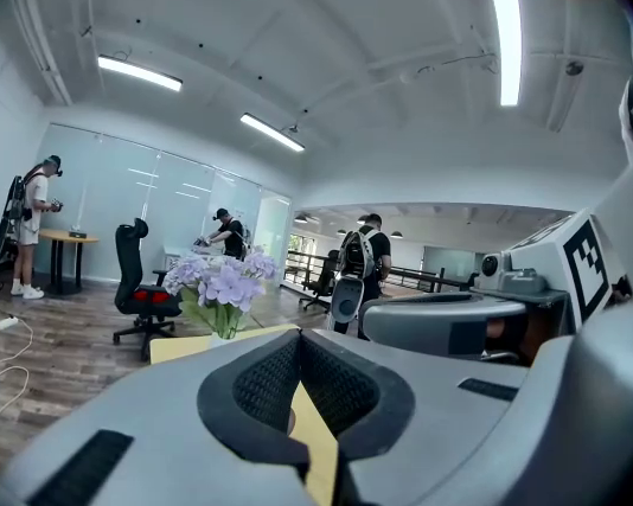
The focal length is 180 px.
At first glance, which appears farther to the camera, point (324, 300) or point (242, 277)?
point (324, 300)

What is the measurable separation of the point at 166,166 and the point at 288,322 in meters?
3.66

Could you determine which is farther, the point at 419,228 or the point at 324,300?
the point at 419,228

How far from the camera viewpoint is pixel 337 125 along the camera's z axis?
3.45 metres

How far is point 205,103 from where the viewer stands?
2.61m

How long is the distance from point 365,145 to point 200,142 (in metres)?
3.66

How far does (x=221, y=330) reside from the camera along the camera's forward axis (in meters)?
0.28

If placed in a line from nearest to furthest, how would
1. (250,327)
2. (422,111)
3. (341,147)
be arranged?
(250,327), (422,111), (341,147)

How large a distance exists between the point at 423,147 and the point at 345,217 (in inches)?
103.57

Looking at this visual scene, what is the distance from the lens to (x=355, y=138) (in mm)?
3863

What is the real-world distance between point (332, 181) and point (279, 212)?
1.68 m

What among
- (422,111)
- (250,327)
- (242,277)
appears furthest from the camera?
(422,111)

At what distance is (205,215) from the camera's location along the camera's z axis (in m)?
3.24

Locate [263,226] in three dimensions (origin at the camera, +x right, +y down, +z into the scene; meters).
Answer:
(-1.380, -0.683, 4.532)

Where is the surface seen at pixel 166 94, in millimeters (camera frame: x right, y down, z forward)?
(-2891, -3123, 2028)

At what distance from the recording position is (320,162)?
451.6cm

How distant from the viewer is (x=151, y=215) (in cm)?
243.0

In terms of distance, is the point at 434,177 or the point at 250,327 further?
the point at 434,177

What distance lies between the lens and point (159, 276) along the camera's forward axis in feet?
4.95

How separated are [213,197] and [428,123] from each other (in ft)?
15.58

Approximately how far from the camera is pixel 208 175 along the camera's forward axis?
315.0 centimetres

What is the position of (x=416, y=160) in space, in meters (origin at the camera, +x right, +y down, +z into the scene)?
(2.021, -1.791, 3.093)

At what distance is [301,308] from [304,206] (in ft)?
8.99
